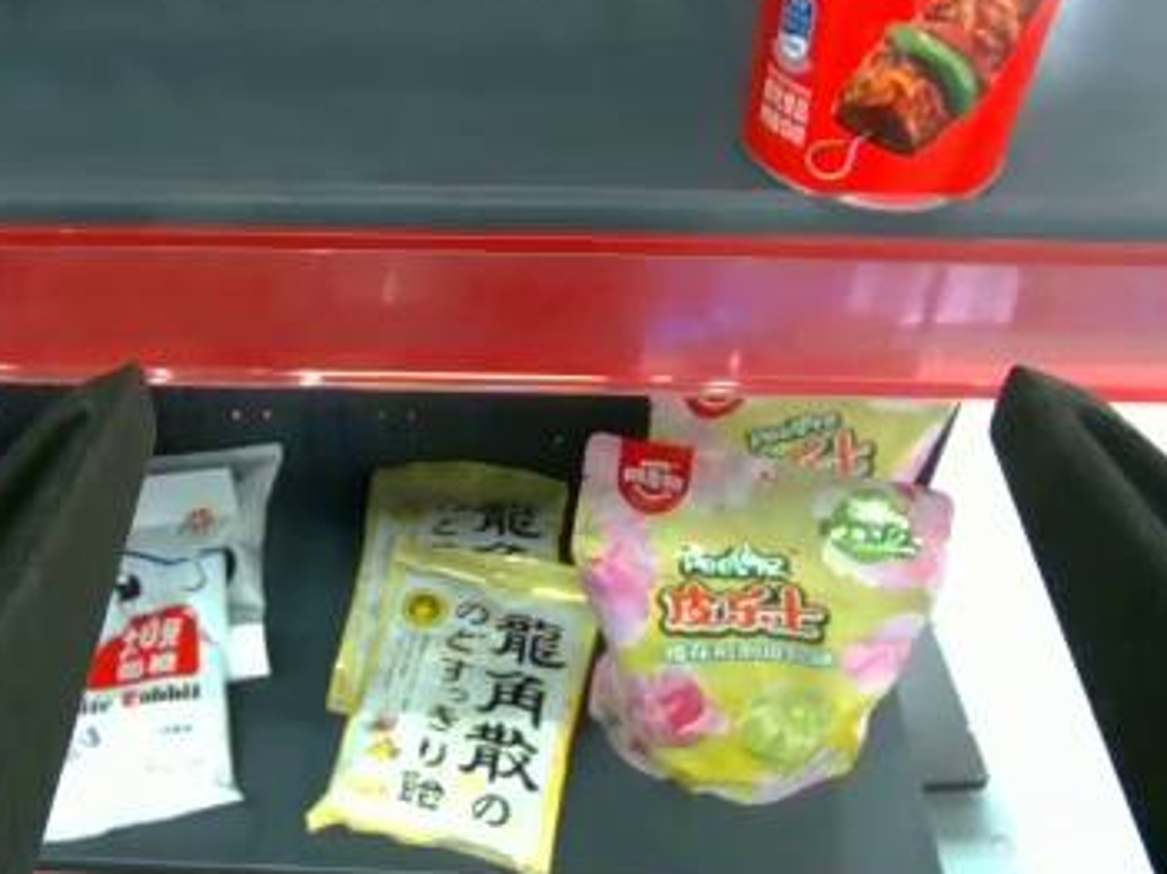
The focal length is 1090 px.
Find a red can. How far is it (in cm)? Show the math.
Position in the image: (909, 11)
Edges: (761, 6), (1046, 29)
Span in the image = sqrt((1046 - 761)^2 + (29 - 6)^2) = 286 px
True span ≈ 6.2 cm
Depth = focal length * true span / span in the image = 1090 * 6.2 / 286 = 23.6 cm
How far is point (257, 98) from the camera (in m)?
0.308
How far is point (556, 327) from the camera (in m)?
0.268
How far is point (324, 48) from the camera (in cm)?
33.1
